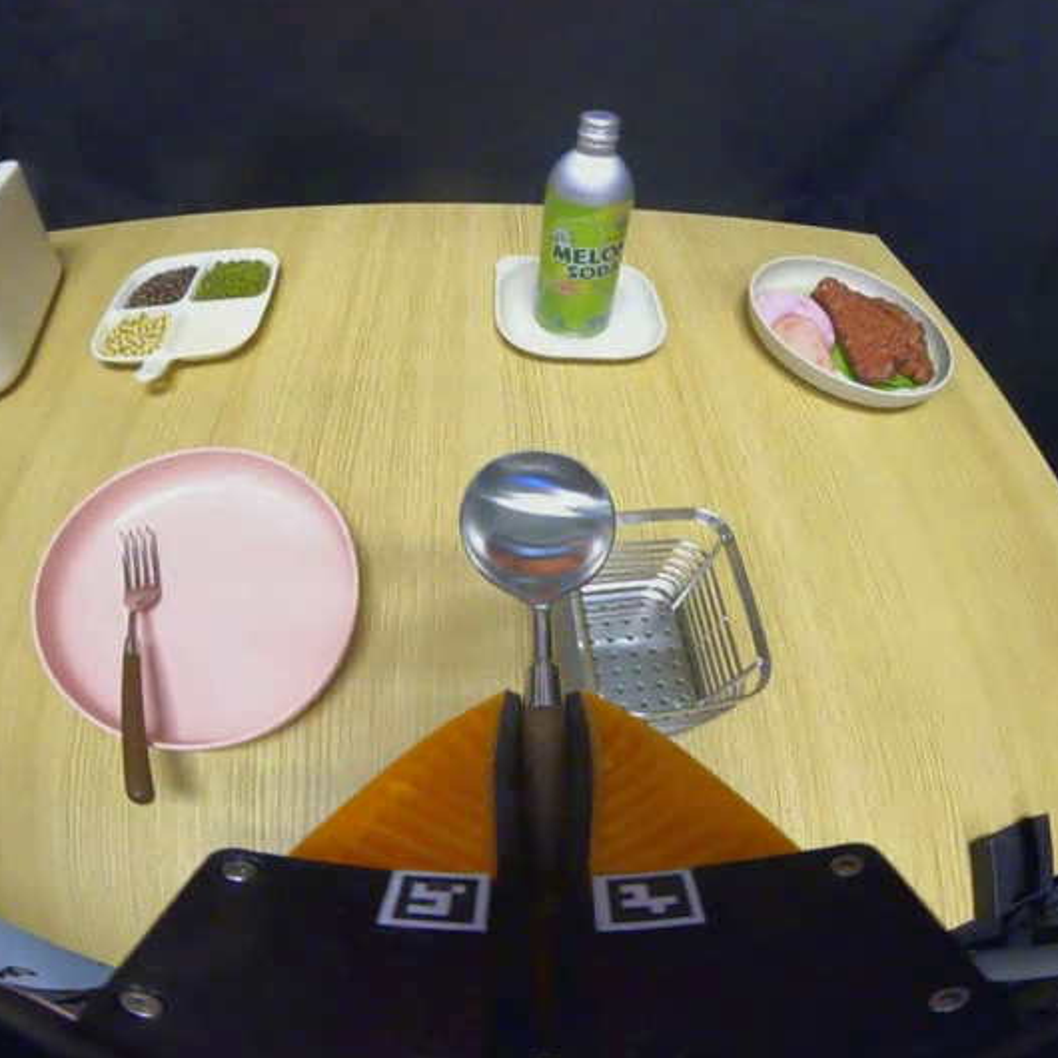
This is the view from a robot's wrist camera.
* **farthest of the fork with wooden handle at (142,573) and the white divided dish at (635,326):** the white divided dish
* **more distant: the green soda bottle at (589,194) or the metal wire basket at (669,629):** the green soda bottle
